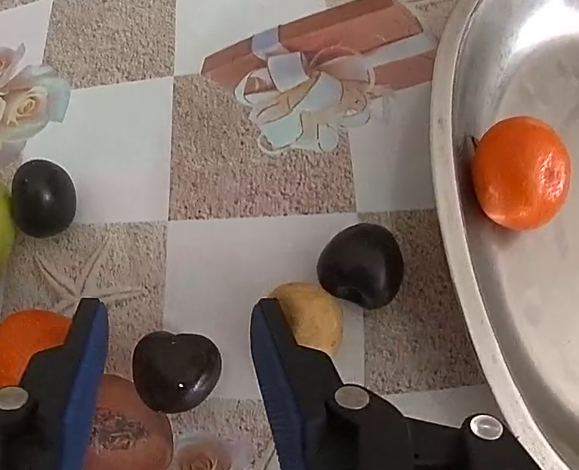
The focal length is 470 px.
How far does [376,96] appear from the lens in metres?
0.170

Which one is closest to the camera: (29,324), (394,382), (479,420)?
(479,420)

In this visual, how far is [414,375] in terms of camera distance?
0.143m

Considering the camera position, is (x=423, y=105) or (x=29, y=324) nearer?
(x=29, y=324)

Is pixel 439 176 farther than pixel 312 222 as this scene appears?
No

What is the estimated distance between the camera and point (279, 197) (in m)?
0.160

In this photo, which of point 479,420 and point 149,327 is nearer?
point 479,420

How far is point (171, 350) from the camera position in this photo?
0.423 feet

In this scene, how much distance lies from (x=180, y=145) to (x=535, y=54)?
15.7 cm

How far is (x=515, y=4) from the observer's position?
0.157 meters

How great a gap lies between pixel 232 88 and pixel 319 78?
0.113ft

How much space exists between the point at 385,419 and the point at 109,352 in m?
0.104

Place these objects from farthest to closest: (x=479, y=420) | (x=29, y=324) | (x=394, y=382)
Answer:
(x=394, y=382) → (x=29, y=324) → (x=479, y=420)

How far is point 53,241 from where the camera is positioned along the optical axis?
0.157m

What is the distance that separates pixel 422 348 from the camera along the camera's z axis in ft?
0.478

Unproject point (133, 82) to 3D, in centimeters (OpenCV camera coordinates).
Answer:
(-6.3, -6.3, 17.4)

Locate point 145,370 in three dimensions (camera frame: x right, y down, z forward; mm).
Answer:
(-41, 41, 128)

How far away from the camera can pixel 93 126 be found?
17.0 centimetres

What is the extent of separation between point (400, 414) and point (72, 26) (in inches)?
8.13

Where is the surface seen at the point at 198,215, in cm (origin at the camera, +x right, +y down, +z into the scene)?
(-3.2, -0.7, 15.9)

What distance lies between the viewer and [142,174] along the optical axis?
164 millimetres

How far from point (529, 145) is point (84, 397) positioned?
0.457ft

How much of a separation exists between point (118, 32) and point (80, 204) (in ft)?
0.270
